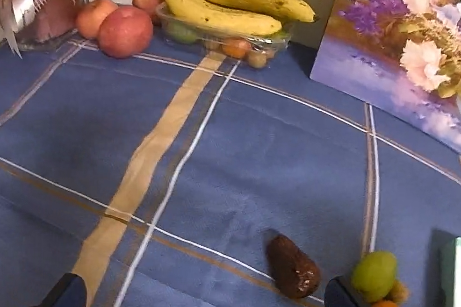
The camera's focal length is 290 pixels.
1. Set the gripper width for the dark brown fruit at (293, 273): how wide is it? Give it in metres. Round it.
0.03 metres
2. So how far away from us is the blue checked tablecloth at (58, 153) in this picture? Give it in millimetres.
265 millimetres
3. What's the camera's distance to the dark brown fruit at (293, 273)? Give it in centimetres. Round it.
20 centimetres
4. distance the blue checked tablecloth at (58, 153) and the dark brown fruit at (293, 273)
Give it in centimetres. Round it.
25 centimetres
